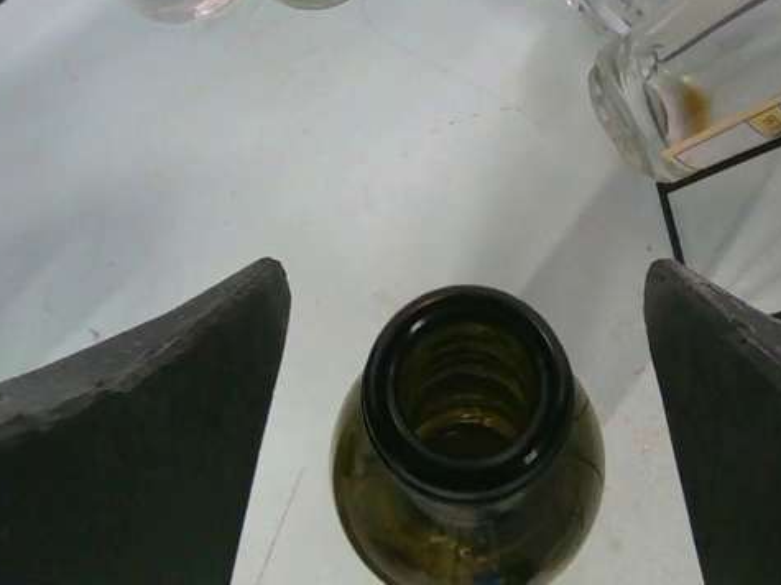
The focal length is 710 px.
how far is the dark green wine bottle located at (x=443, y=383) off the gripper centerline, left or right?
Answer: Left: 0.3 cm.
